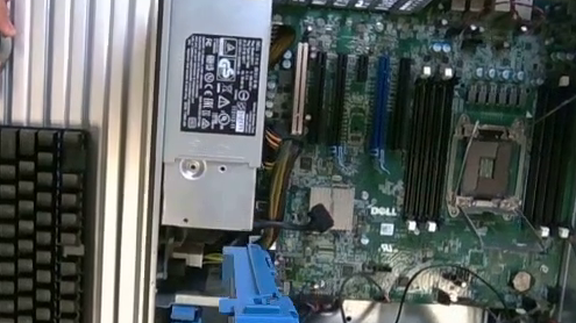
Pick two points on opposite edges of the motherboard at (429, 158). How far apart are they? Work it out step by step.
Actual span ≈ 29.0 cm
Endpoints: (427, 13), (432, 300)
Apparent span = √((432 − 427)² + (300 − 13)²) = 287 px
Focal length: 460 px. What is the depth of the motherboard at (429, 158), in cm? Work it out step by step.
Distance = focal length × actual span ÷ apparent span = 460 × 29.0 ÷ 287 = 46.5 cm
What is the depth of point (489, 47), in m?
0.45
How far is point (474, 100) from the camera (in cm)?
45.1
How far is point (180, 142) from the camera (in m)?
0.31
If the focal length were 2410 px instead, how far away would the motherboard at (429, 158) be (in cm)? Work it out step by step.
Distance = focal length × actual span ÷ apparent span = 2410 × 29.0 ÷ 287 = 243.5 cm
